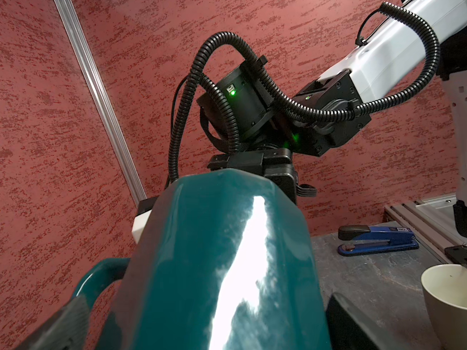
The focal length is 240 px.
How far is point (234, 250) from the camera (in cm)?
7.8
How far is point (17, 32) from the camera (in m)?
0.554
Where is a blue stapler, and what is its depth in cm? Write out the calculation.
Location: (391, 239)
Opposite edges: (376, 226), (378, 252)
Size in pixels = sqrt((378 - 376)^2 + (252 - 226)^2) = 26 px
Real size ≈ 5.7 cm
Distance from the camera = focal length * real size / size in pixels = 240 * 5.7 / 26 = 52.6 cm
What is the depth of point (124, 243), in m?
0.731
